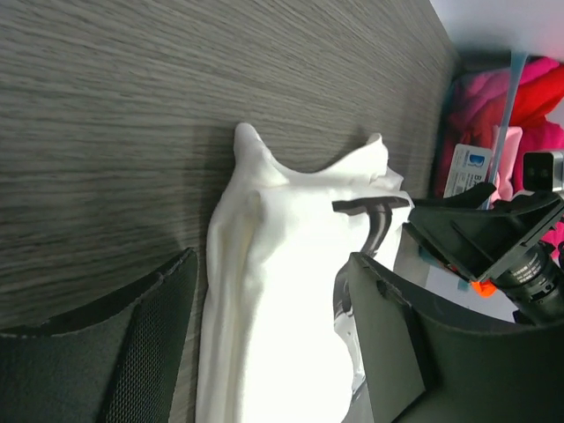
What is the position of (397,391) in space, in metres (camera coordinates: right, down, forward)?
(0.030, 0.047, 0.091)

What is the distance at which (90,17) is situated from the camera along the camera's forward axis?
0.103 m

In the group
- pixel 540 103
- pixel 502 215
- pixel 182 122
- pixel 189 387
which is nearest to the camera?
pixel 182 122

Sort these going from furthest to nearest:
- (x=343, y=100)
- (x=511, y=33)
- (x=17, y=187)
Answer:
(x=511, y=33), (x=343, y=100), (x=17, y=187)

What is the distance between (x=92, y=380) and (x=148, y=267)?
0.257 feet

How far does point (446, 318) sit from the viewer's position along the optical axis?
0.073m

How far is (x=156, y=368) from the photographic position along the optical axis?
98 millimetres

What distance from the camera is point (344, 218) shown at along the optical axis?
21.2 centimetres

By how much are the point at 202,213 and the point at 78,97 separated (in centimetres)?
6.9

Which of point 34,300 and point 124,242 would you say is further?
point 124,242

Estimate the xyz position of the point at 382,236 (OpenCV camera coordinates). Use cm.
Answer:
(7.5, 1.7, 26.0)

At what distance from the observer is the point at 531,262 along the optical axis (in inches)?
12.45

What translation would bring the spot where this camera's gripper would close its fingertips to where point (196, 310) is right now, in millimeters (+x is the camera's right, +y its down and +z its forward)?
(-39, 29, 19)

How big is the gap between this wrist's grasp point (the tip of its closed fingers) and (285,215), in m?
0.020

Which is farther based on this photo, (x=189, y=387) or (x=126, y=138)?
(x=189, y=387)

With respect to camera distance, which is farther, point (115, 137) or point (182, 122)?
point (182, 122)

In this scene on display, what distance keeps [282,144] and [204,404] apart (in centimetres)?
14.7

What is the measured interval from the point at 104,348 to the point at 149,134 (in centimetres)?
8.3

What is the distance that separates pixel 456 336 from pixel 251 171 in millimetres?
110

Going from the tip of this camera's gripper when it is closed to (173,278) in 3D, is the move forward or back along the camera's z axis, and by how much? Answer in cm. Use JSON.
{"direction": "back", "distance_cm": 3.5}

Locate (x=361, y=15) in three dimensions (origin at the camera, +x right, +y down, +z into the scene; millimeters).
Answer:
(56, -140, 242)

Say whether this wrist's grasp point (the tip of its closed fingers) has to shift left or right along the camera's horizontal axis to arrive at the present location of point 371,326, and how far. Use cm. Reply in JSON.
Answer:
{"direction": "right", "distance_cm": 3.2}

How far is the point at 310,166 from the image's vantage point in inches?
8.97

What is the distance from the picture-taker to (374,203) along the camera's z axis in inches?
9.71

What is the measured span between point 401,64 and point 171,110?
269 millimetres

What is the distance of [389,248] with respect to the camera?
28.9cm

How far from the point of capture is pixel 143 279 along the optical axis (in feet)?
0.347
